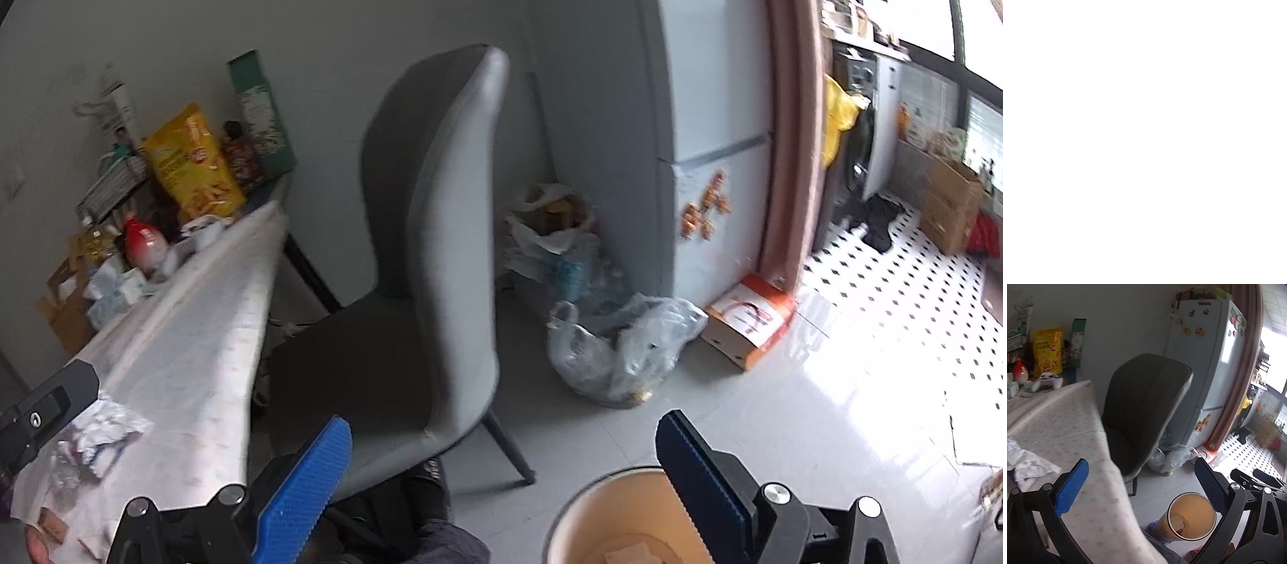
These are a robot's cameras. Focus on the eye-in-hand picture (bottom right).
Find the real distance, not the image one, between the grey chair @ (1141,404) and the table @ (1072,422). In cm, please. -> 37.4
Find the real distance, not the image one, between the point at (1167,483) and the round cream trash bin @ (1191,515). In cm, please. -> 43.1
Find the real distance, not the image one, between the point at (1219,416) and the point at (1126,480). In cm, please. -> 107.9
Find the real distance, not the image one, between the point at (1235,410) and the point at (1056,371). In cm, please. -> 144.5
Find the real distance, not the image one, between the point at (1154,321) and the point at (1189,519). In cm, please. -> 143.2
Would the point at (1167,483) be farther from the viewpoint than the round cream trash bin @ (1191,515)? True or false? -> true
